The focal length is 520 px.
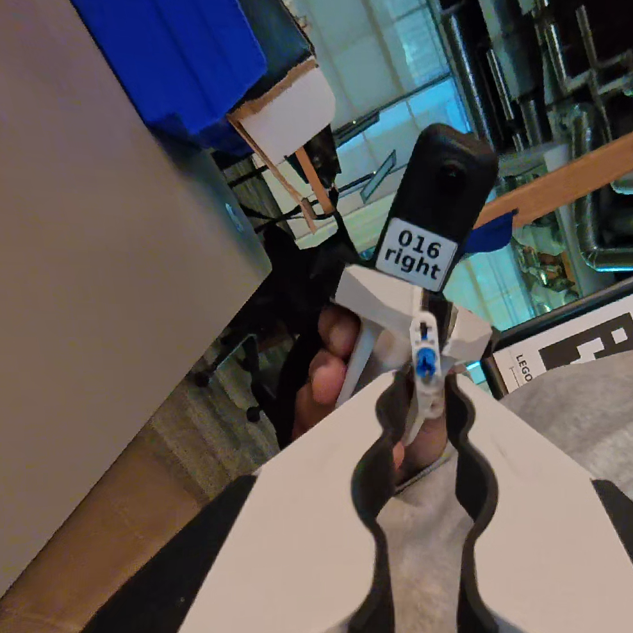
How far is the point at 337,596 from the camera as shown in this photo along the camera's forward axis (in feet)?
0.22

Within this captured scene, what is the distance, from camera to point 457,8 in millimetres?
5303

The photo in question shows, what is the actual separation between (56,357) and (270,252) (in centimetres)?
222.8

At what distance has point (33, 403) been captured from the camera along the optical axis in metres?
0.17

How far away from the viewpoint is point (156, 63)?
45.5 cm

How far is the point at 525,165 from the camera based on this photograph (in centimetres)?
441.8

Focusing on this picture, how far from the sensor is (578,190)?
2.78 metres

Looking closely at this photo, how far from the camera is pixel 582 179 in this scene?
2.77 meters

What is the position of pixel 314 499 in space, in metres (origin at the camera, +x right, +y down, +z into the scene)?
(0.000, 0.032, 0.088)

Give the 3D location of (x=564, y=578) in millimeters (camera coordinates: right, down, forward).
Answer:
(36, 38, 63)

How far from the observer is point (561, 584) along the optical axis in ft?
0.20

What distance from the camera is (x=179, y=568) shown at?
7.7cm

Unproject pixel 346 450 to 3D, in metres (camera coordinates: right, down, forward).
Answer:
(0.006, 0.027, 0.100)
